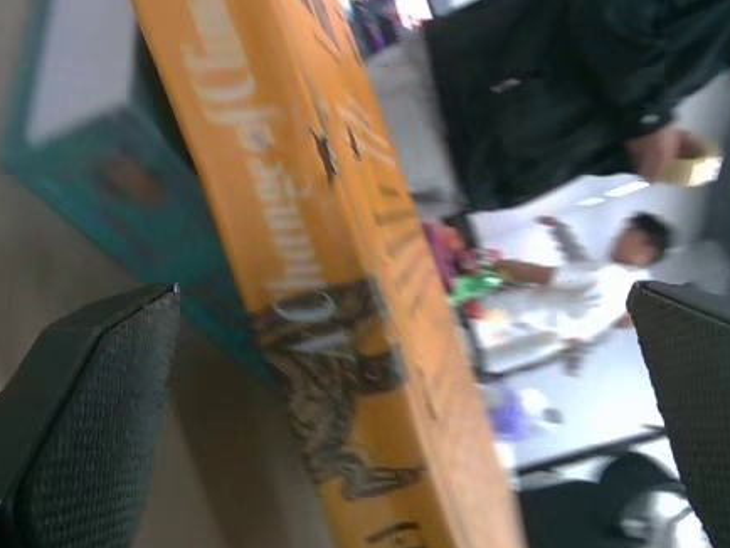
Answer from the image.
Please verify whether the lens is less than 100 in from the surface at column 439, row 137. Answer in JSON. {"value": true}
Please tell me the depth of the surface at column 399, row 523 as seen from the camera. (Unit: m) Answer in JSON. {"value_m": 0.115}
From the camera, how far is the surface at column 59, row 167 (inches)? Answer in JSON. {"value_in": 5.5}
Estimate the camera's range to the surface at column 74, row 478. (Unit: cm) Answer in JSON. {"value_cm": 6.5}
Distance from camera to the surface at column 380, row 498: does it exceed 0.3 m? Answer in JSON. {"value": false}
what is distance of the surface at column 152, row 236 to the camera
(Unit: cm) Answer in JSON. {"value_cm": 16.0}
